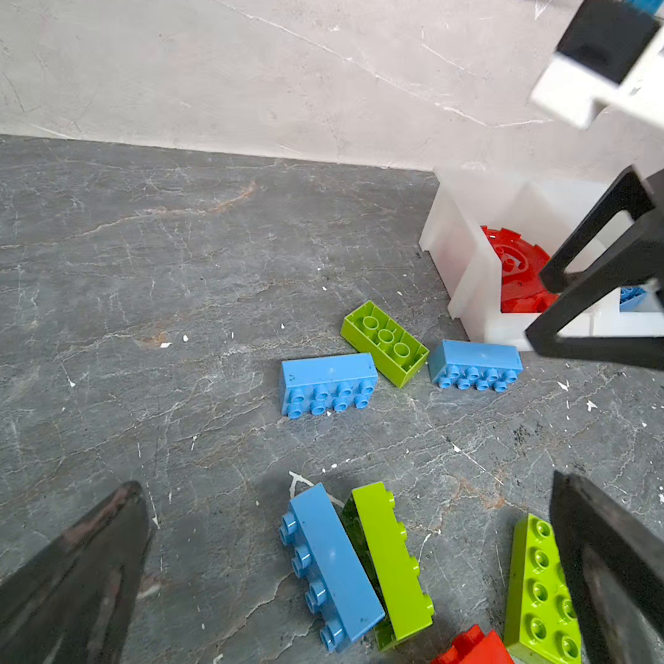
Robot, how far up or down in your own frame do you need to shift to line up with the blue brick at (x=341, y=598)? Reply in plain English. 123 mm down in the wrist view.
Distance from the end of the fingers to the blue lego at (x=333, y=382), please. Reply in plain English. I'd put it at 181 mm.
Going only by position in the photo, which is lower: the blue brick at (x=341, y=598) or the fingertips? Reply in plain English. The blue brick at (x=341, y=598) is lower in the photo.
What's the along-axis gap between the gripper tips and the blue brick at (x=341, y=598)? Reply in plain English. Roughly 47 mm ahead of the tips.
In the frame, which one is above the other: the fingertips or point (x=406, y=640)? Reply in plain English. In the frame, the fingertips are above point (x=406, y=640).
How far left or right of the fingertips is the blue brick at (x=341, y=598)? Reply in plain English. Looks like 6 mm to the left.
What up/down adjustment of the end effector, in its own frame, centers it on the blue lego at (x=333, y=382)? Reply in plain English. The gripper should go 95 mm down.
